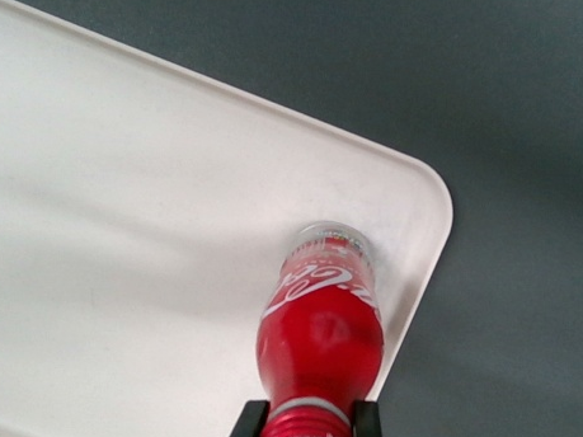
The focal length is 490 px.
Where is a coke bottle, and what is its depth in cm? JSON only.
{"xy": [318, 330], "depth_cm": 16.7}
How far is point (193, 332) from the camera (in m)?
0.31
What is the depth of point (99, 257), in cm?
30.1
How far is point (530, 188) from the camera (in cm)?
29.3
